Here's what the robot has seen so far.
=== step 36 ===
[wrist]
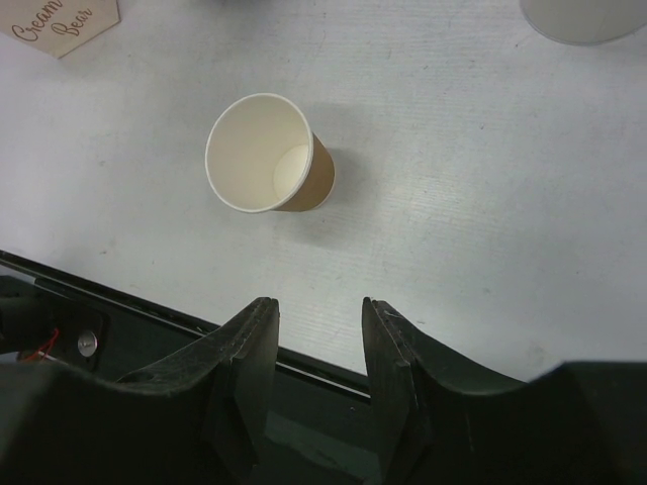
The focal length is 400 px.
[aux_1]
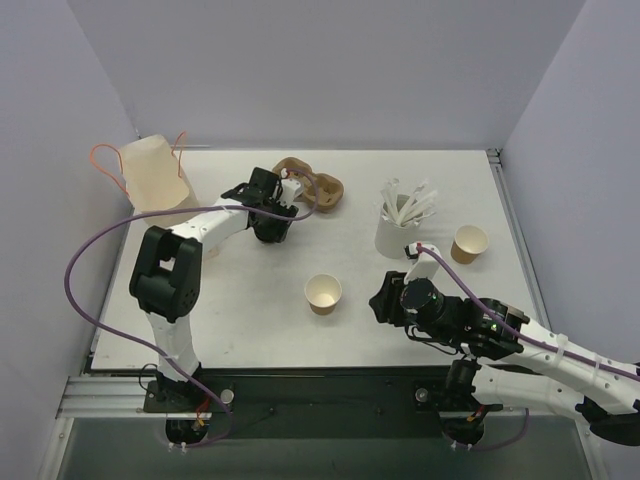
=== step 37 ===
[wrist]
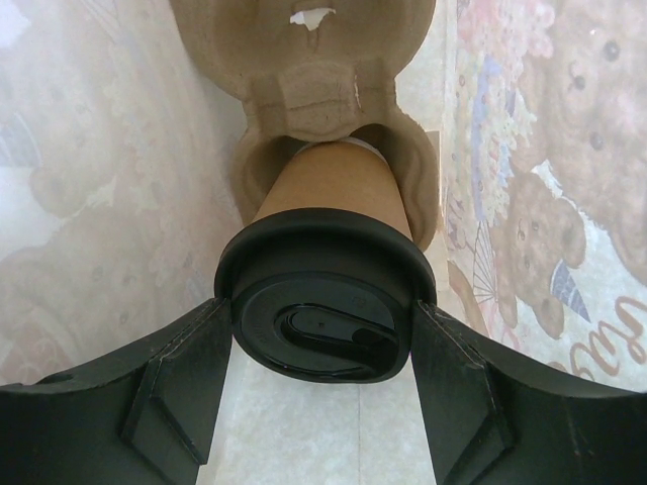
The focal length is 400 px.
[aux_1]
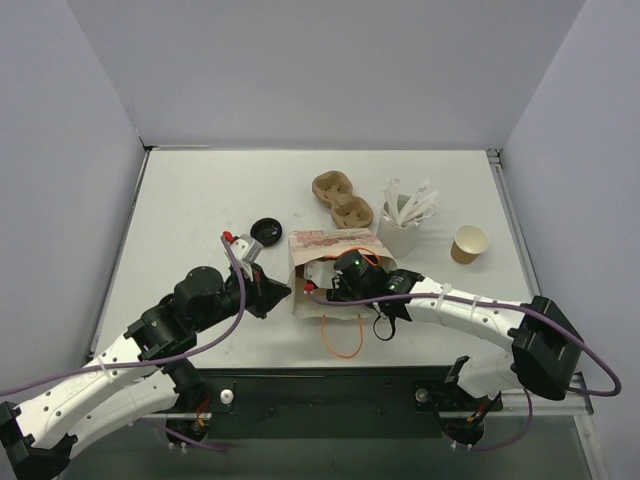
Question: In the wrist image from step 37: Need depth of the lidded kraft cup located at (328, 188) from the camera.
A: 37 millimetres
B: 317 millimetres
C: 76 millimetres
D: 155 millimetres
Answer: D

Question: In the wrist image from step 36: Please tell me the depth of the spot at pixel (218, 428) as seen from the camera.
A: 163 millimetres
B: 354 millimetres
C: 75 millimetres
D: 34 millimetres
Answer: C

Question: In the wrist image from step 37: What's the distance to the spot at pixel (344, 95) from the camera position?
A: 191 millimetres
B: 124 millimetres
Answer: A

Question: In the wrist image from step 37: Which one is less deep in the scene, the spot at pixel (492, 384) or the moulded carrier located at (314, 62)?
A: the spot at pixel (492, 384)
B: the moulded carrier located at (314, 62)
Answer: A

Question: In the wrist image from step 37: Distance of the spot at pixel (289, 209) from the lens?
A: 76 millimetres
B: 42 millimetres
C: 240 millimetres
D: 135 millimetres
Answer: D

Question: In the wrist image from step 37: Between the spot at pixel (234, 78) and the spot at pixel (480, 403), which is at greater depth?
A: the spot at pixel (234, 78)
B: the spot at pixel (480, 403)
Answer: A

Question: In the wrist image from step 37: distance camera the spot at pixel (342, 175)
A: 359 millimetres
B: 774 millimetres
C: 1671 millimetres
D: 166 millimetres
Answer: D

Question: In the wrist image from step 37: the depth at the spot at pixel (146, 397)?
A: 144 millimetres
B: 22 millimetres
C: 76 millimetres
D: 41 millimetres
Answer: C

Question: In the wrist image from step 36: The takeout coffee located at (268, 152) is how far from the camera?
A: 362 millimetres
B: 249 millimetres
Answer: A

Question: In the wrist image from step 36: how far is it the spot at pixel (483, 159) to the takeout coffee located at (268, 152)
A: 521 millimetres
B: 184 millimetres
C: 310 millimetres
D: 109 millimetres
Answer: B

